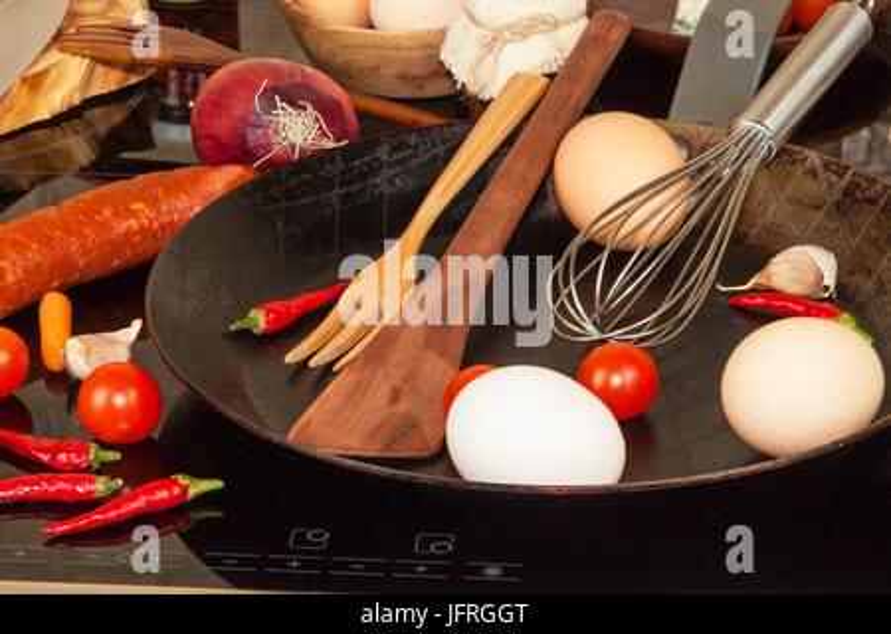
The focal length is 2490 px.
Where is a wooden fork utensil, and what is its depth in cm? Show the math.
Position in the image: (404, 250)
Edges: (317, 365), (535, 74)
Apparent size = √((535 − 317)² + (365 − 74)²) = 364 px
Actual size ≈ 13.5 cm
Depth = focal length × actual size / apparent size = 2490 × 13.5 / 364 = 92.3 cm
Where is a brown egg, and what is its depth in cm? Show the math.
Position in the image: (800, 385)
Edges: (721, 403), (882, 369)
Apparent size = √((882 − 721)² + (403 − 369)²) = 165 px
Actual size ≈ 5.4 cm
Depth = focal length × actual size / apparent size = 2490 × 5.4 / 165 = 81.5 cm
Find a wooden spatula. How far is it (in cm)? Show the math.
Position in the image: (434, 351)
Edges: (347, 454), (620, 14)
Apparent size = √((620 − 347)² + (454 − 14)²) = 518 px
Actual size ≈ 17.9 cm
Depth = focal length × actual size / apparent size = 2490 × 17.9 / 518 = 86.0 cm
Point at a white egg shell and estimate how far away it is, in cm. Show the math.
Position in the image: (533, 430)
Edges: (448, 417), (624, 446)
Apparent size = √((624 − 448)² + (446 − 417)²) = 178 px
Actual size ≈ 5.7 cm
Depth = focal length × actual size / apparent size = 2490 × 5.7 / 178 = 79.7 cm
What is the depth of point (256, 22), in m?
1.23
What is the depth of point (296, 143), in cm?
101.8
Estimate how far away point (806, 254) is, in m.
0.93
